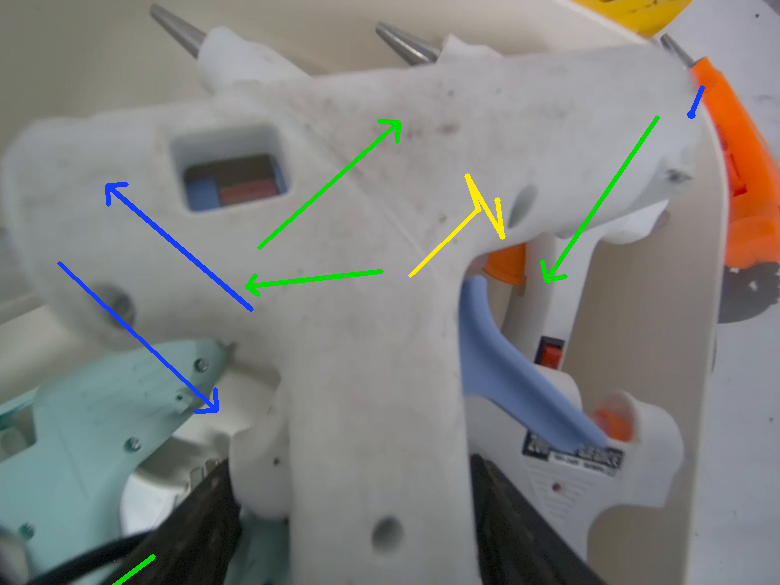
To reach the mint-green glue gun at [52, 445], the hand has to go left.
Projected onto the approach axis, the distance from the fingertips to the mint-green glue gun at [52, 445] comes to 0.012 m.
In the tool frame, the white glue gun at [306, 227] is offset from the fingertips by 0.009 m to the left, 0.072 m up and 0.007 m back.
